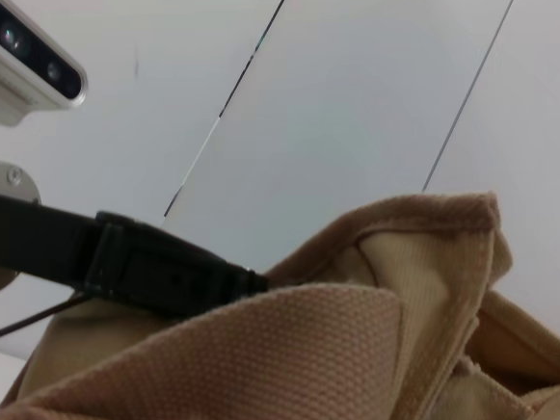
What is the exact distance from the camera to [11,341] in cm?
78.3

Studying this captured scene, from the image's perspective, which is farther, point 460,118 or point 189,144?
point 189,144

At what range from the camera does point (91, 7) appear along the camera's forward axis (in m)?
0.754

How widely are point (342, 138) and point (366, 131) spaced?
1.28 inches

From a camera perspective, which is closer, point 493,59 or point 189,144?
point 493,59

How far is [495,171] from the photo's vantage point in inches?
24.31

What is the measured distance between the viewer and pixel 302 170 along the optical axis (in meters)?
0.743

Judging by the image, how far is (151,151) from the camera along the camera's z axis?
0.837 meters

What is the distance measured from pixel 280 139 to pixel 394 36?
194 millimetres

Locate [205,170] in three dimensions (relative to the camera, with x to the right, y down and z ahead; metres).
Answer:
(-0.106, -0.056, 0.840)

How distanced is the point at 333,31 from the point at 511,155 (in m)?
0.301

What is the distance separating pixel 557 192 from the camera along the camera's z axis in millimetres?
588

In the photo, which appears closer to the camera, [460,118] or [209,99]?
[460,118]

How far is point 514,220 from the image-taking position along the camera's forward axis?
595 millimetres

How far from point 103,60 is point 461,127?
462 millimetres

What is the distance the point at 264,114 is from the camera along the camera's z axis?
811 millimetres

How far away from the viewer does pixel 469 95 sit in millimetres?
661

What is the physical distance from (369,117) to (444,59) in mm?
108

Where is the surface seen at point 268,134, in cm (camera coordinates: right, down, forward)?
(-1.6, -10.3, 79.5)

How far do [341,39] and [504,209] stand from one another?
32.0cm

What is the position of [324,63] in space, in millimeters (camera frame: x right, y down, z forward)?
(59, -195, 776)
